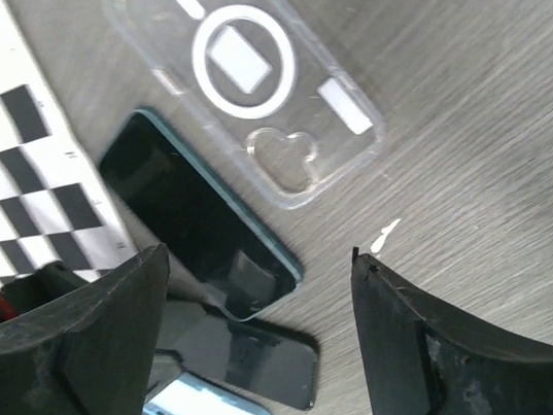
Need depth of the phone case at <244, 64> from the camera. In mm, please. About 228 millimetres.
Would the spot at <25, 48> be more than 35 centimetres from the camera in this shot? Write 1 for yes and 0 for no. 0
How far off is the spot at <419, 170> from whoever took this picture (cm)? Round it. The depth is 22 centimetres.
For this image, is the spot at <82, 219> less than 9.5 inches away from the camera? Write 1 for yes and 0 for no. 0
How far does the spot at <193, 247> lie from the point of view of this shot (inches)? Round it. Approximately 12 inches.
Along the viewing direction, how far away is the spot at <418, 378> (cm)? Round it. Close to 9 centimetres.
